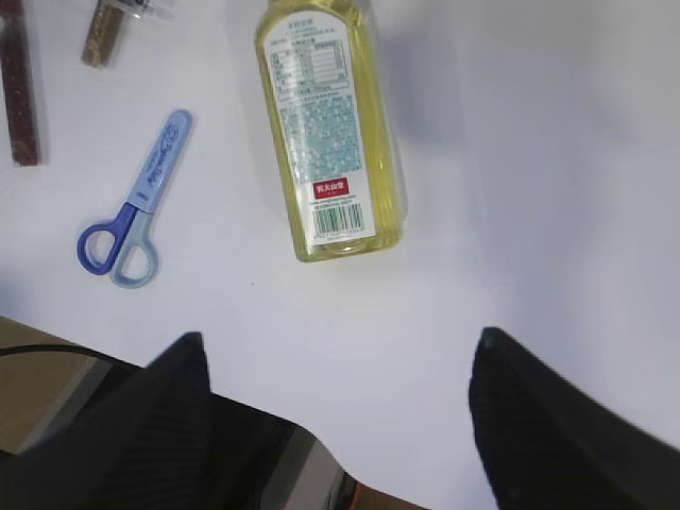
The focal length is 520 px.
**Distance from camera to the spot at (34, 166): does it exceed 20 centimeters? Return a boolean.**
True

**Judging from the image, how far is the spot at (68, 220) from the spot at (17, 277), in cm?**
5.6 centimeters.

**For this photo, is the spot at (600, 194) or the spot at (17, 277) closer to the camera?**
The spot at (600, 194).

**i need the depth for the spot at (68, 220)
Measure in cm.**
35.2 centimeters.

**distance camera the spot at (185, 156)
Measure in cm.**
33.8 centimeters.

